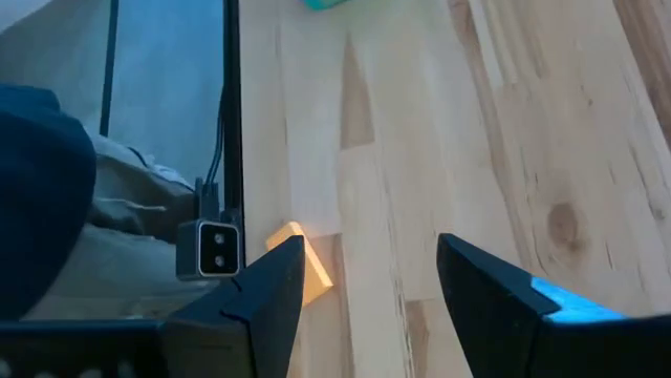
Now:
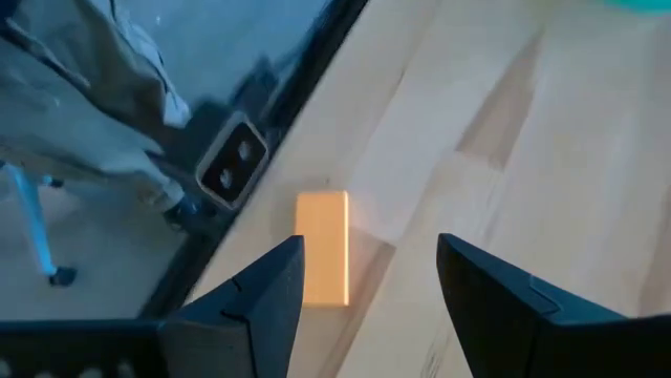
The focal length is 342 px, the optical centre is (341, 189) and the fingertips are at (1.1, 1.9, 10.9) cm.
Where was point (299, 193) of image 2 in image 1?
[266, 240]
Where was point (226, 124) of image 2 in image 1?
[197, 230]
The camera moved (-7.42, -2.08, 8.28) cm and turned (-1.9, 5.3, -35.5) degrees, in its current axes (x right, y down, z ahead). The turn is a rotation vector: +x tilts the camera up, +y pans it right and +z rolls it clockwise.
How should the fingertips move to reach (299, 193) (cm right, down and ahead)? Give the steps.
Same point in image 1: (266, 240)
Lens distortion: small
Corrected for the turn = (266, 240) rotated by (1.9, -5.3, 35.5) degrees = (221, 166)
Parallax in x = 221 − 299 = -78 px
Pixels from centre = 221 − 341 = -120 px
Depth = (focal length × move right − pixels from centre × move ahead) / parallax = (342 × (-7.42) − (-120) × 8.28) / (-78) = (-2537.64 − (-993.6)) / (-78) = -1544.04 / (-78) = 19.8 cm
Right of the camera = (x − centre x) × depth / focal length = (299 − 341) × 19.8 / 342 = -2.4 cm
Down from the camera = (y − centre y) × depth / focal length = (193 − 189) × 19.8 / 342 = 0.2 cm
Offset = (right, down, depth) − fingertips = (-2.4, 0.2, 19.8) − (1.1, 1.9, 10.9) = (-3.5, -1.7, 8.9) cm
Between the fingers? no
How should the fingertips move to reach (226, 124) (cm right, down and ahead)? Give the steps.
Same point in image 1: (197, 230)
Lens distortion: small
Corrected for the turn = (197, 230) rotated by (1.9, -5.3, 35.5) degrees = (166, 116)
Parallax in x = 166 − 226 = -60 px
Pixels from centre = 166 − 341 = -175 px
Depth = (focal length × move right − pixels from centre × move ahead) / parallax = (342 × (-7.42) − (-175) × 8.28) / (-60) = (-2537.64 − (-1449)) / (-60) = -1088.64 / (-60) = 18.1 cm
Right of the camera = (x − centre x) × depth / focal length = (226 − 341) × 18.1 / 342 = -6.1 cm
Down from the camera = (y − centre y) × depth / focal length = (124 − 189) × 18.1 / 342 = -3.4 cm
Offset = (right, down, depth) − fingertips = (-6.1, -3.4, 18.1) − (1.1, 1.9, 10.9) = (-7.2, -5.3, 7.2) cm
Between the fingers? no
